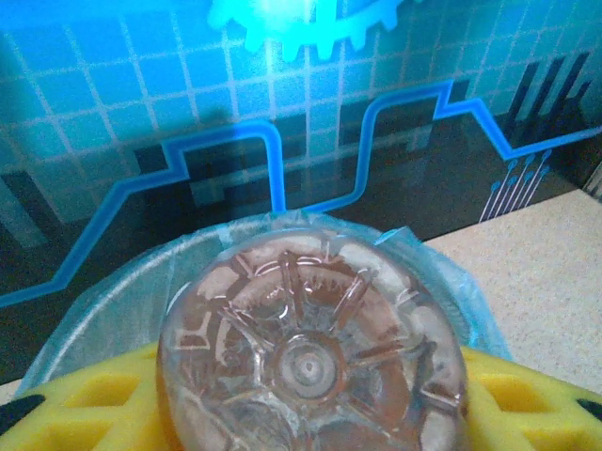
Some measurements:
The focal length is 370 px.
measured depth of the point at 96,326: 22.6 centimeters
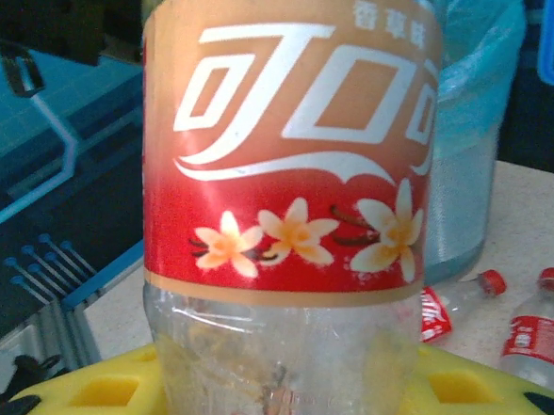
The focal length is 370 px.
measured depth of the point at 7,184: 65.8 centimeters
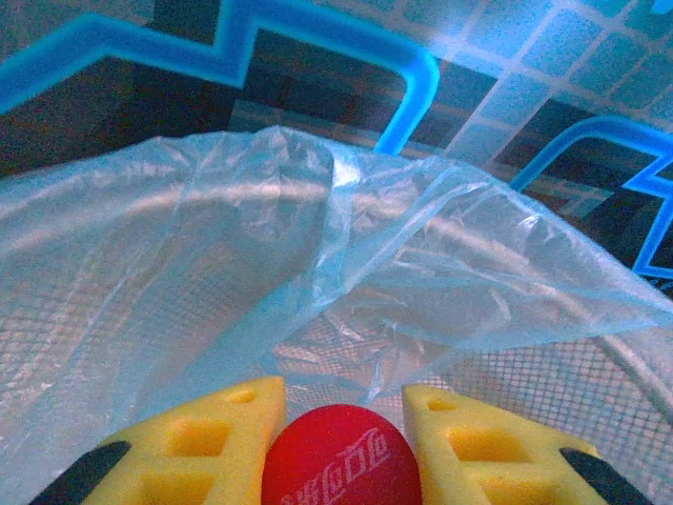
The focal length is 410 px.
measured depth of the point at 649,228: 39.0 centimeters
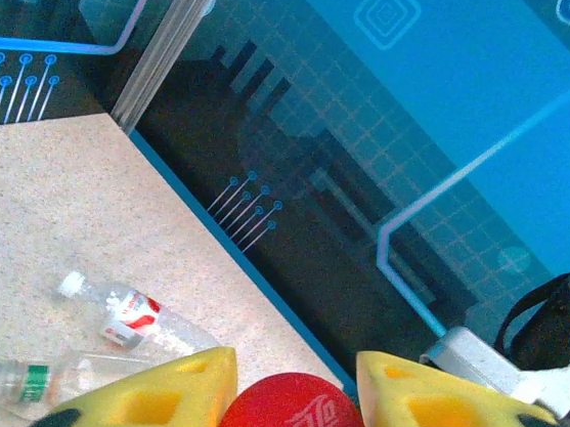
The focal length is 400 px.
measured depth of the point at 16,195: 55.8 centimeters
